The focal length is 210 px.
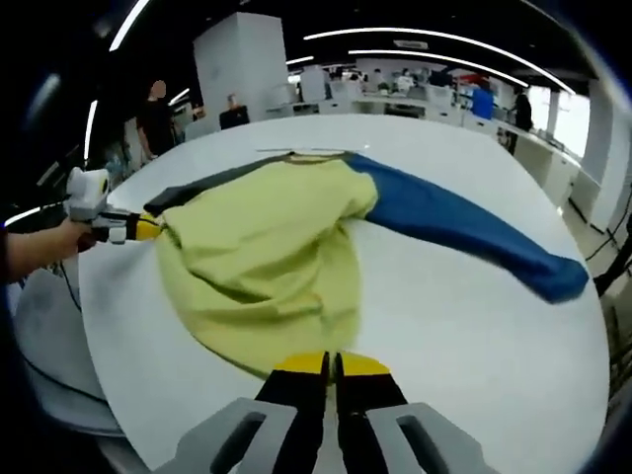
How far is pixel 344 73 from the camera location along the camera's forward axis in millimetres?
3532

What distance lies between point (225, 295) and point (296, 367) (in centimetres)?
10.7

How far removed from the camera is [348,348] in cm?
12.5

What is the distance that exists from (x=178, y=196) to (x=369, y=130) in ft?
1.704

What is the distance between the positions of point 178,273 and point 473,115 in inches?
96.35

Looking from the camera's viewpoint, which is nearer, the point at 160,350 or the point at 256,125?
the point at 160,350

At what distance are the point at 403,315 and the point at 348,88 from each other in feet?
8.000

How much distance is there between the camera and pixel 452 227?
0.605 feet

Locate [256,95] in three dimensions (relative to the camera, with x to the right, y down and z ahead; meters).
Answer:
(-1.003, -2.255, 2.262)

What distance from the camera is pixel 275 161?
385mm

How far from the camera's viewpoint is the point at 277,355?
12.5 centimetres

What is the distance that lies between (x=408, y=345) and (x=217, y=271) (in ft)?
0.551

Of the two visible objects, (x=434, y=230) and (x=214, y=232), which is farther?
(x=214, y=232)

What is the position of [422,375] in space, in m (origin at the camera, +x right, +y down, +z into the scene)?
(0.059, 0.076, 0.104)

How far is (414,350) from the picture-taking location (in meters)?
0.117

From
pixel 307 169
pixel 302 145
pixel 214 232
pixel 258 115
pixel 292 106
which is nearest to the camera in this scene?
pixel 214 232

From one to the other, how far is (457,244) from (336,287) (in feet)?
0.414

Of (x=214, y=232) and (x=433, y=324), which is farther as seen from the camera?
(x=214, y=232)

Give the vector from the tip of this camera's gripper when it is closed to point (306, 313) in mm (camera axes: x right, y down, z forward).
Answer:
(-25, -12, 17)

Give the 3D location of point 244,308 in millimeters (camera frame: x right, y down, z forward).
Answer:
(-62, 43, 148)

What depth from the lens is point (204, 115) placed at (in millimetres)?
2487

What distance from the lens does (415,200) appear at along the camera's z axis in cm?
22.3

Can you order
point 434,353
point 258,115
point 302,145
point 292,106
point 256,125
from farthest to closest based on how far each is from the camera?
point 258,115 → point 292,106 → point 256,125 → point 302,145 → point 434,353

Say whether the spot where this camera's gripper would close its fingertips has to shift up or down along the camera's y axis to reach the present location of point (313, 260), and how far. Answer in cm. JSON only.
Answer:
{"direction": "up", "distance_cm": 4.9}

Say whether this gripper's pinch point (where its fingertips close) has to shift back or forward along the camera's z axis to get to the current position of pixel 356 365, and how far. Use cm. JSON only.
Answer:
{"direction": "back", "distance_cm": 4.0}

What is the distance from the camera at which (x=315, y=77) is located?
1.819m

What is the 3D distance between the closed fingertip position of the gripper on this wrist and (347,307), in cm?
2.3
